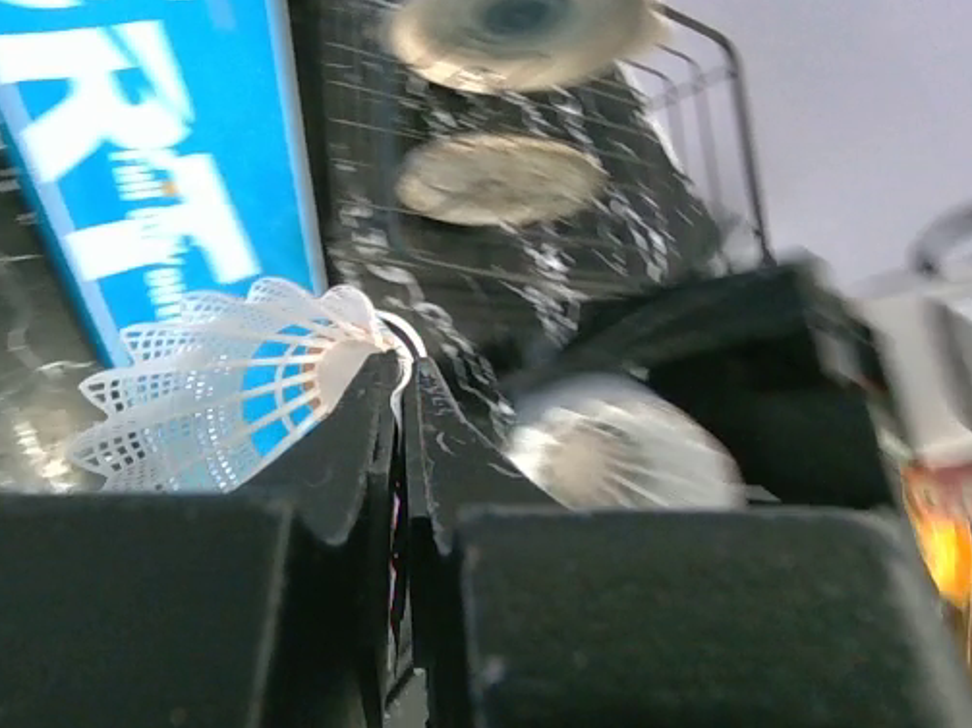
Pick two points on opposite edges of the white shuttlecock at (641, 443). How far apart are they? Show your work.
Actual span ~ 6.4 cm
Endpoints: (509, 443), (717, 443)
Apparent span = 717 - 509 = 208 px
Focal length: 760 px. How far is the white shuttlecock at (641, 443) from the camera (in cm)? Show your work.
Depth = focal length * actual span / apparent span = 760 * 6.4 / 208 = 23.4 cm
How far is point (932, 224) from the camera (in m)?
0.73
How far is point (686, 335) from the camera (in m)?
0.28
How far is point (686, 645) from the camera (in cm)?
3.0
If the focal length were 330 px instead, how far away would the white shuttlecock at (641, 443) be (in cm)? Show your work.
Depth = focal length * actual span / apparent span = 330 * 6.4 / 208 = 10.2 cm
